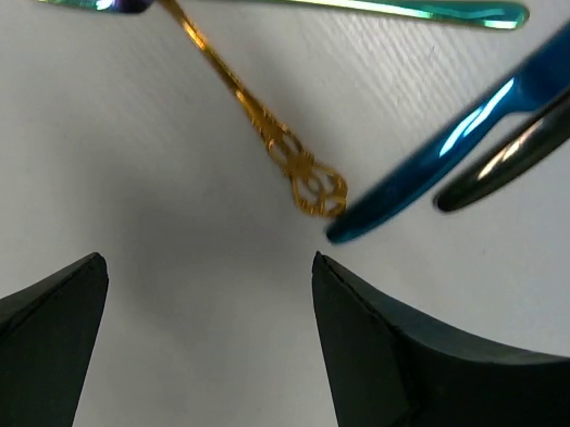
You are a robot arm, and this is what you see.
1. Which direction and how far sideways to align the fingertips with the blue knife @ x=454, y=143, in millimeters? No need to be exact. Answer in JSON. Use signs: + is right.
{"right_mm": 108}
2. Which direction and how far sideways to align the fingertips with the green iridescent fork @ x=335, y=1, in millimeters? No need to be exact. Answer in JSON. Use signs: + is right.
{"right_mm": 52}
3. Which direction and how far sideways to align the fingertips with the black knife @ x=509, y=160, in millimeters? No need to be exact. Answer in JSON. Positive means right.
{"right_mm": 132}
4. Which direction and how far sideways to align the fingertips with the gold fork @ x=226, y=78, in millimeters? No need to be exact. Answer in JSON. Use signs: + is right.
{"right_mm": 6}
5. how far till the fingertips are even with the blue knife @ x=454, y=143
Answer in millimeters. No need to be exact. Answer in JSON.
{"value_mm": 64}
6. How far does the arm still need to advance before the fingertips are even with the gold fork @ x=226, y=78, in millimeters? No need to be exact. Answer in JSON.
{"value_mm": 92}
